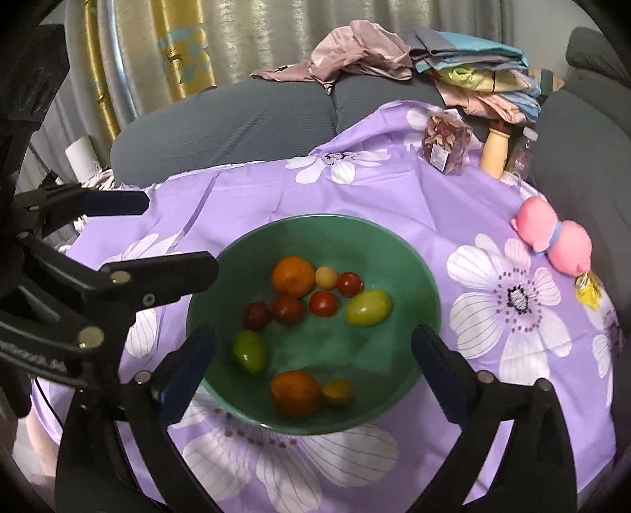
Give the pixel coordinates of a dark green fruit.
249,351
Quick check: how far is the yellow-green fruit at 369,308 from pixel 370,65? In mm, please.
561 millimetres
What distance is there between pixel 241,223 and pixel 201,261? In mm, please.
294 millimetres
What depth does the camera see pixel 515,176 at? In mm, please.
417 millimetres
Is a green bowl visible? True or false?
true
